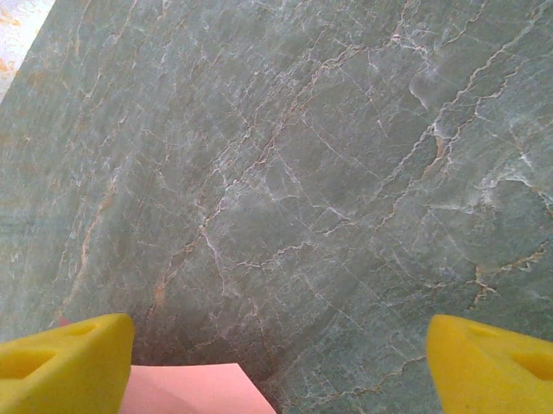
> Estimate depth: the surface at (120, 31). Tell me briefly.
Maybe 277 mm.
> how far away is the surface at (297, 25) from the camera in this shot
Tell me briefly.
Roughly 174 mm.
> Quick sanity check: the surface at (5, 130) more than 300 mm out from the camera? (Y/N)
Y
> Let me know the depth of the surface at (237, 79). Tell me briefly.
About 197 mm.
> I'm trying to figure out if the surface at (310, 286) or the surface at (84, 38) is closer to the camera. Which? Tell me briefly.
The surface at (310, 286) is nearer.
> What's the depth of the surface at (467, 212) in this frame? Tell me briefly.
125 mm or so.
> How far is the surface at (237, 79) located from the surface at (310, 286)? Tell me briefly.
Around 125 mm.
